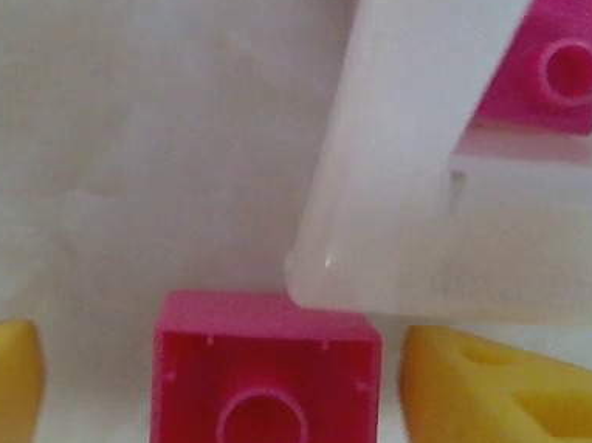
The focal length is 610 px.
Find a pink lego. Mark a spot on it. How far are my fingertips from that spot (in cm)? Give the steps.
Where the fingertips would meet: at (221, 354), depth ≈ 9.4 cm
Pink lego: at (265, 398), depth ≈ 8.9 cm
Forward = object depth − fingertip depth = 8.9 − 9.4 = -0.5 cm
Right of the fingertips ≈ 0.7 cm
Down from the fingertips ≈ 0.5 cm
Distance = √(forward² + right² + down²) = √((-0.5)² + 0.7² + 0.5²) = 1.0 cm
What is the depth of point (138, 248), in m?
0.11
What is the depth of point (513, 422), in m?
0.06
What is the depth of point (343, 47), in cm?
10.8
